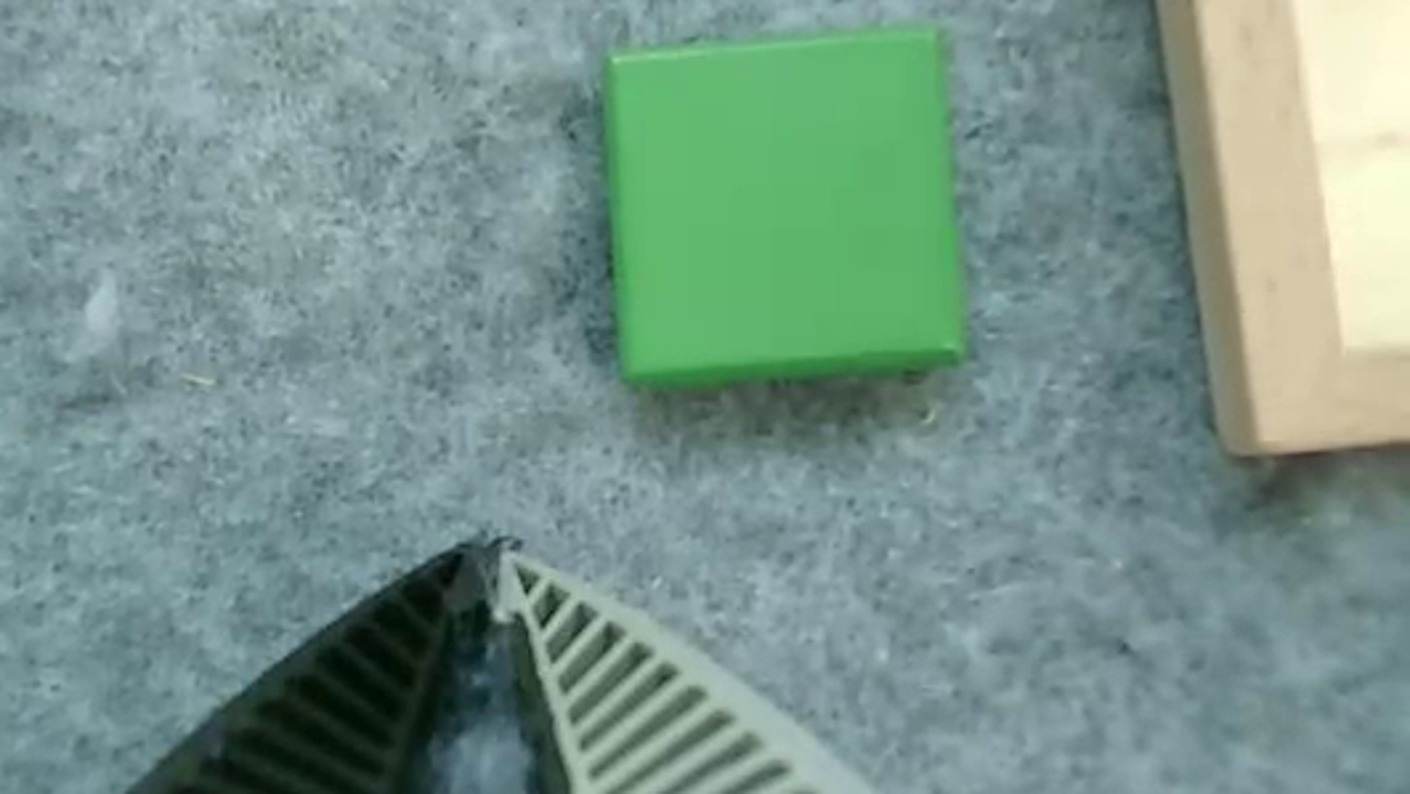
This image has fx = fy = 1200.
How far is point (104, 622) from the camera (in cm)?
13.7
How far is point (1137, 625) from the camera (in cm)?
12.4
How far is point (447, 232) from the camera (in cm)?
13.5
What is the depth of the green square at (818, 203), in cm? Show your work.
True size ≈ 3.4 cm
Opposite edges: (611, 218), (955, 194)
Size in pixels = √((955 − 611)² + (218 − 194)²) = 345 px
Depth = focal length × true size ÷ size in pixels = 1200 × 3.4 ÷ 345 = 11.8 cm
